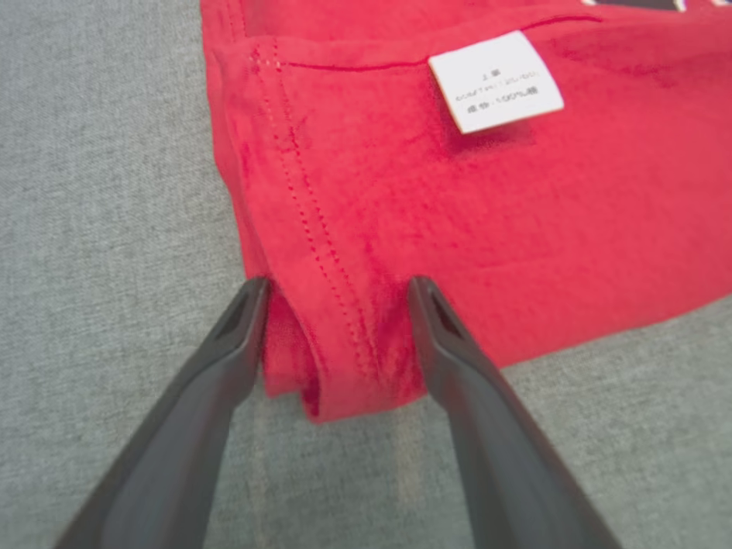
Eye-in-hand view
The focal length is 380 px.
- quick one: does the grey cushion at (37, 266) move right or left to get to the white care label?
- Right
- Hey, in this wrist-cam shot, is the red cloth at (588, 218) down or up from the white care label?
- Down
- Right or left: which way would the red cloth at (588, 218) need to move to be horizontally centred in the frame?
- Left
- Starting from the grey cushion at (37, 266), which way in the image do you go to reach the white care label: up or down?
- Up
